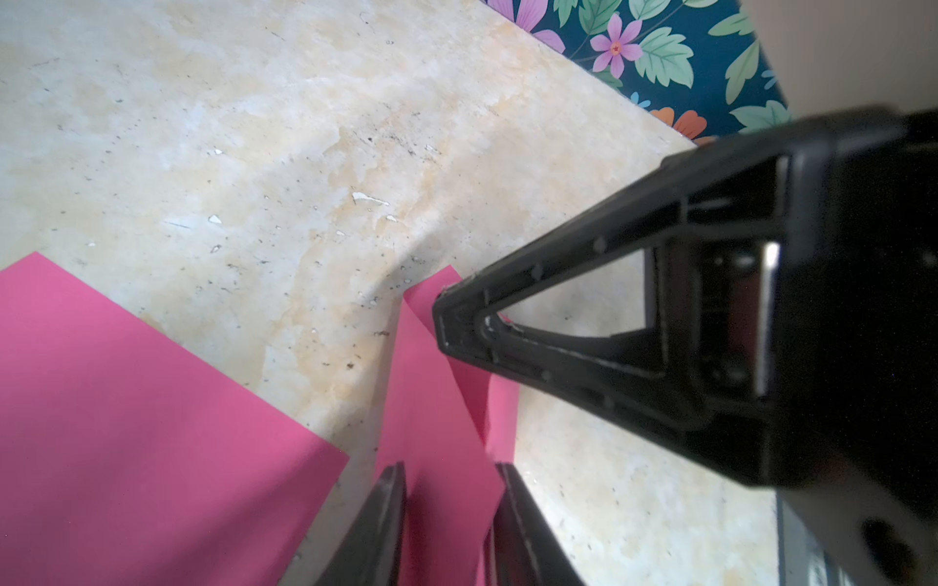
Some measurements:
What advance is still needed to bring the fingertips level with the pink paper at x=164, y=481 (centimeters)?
roughly 0.8 centimeters
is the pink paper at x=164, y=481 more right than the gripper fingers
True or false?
false
